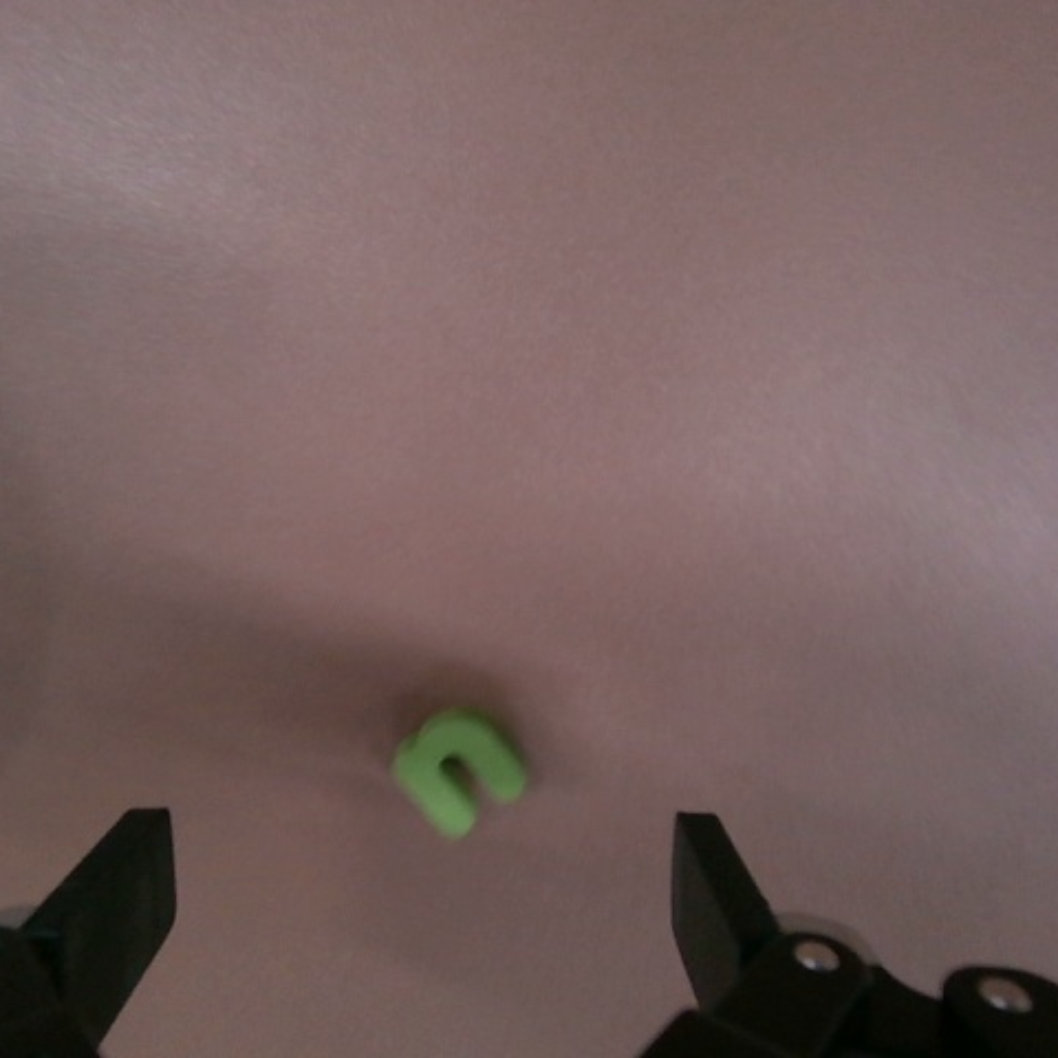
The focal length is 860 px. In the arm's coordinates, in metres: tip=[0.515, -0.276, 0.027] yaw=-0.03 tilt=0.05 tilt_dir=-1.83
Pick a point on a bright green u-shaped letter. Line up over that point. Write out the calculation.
Bright green u-shaped letter: at (437, 776)
Going straight down, the gripper lands at: (432, 798)
Offset right in the image ≈ 0.001 m
Offset up in the image ≈ 0.005 m
Image right, in the arm's axes = (cos(yaw), sin(yaw)) = (cos(-0.03), sin(-0.03)) = (1.000, -0.030)
Image up, in the arm's axes = (-sin(yaw), cos(yaw)) = (0.030, 1.000)
Move = offset right × image right + offset up × image up = 0.001 × (1.000, -0.030) + 0.005 × (0.030, 1.000) = (0.001, 0.005) m
Target = tip + move = (0.515, -0.276) + (0.001, 0.005) = (0.516, -0.271) m
Distance to move = √(0.001² + 0.005²) = 0.005 m
Lined up before the move (within 0.02 m)? 0.005 < 0.02, so yes
